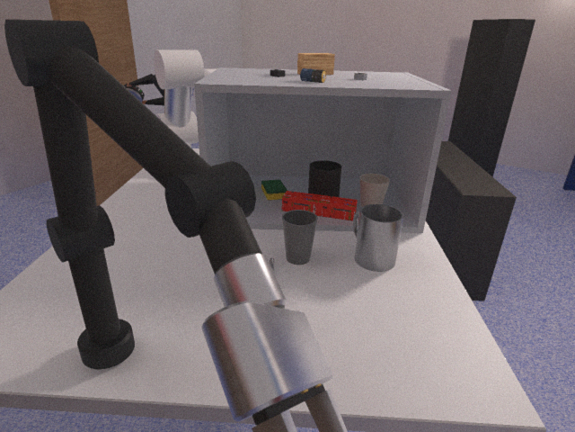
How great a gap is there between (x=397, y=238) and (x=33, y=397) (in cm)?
62.7

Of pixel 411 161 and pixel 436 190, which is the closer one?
pixel 411 161

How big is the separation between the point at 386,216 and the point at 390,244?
0.251 ft

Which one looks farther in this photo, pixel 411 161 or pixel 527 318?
pixel 527 318

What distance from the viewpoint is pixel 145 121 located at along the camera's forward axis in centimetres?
33.8

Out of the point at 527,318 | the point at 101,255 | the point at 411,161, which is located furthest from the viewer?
the point at 527,318

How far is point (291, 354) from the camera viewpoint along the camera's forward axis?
0.862 feet

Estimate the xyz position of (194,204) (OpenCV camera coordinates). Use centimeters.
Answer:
(-7.4, -0.9, 31.3)

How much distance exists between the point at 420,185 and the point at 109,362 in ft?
2.350

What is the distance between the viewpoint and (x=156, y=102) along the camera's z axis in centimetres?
155.5

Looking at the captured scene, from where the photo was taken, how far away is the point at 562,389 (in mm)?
1417

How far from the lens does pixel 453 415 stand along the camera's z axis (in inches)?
19.37

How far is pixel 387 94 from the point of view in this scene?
78.7 centimetres

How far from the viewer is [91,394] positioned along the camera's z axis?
50.6cm

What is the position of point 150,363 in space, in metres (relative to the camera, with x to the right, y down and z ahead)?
(-0.194, 0.209, 0.555)

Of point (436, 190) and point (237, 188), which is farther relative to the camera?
point (436, 190)

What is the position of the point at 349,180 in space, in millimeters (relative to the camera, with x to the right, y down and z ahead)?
(189, -108, 1186)

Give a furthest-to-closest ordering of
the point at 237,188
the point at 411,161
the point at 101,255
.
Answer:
the point at 411,161
the point at 101,255
the point at 237,188

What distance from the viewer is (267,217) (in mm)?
947

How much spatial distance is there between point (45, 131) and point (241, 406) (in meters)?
0.332

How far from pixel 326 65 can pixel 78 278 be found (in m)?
0.744

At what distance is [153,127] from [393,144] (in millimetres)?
924

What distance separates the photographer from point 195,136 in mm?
1179
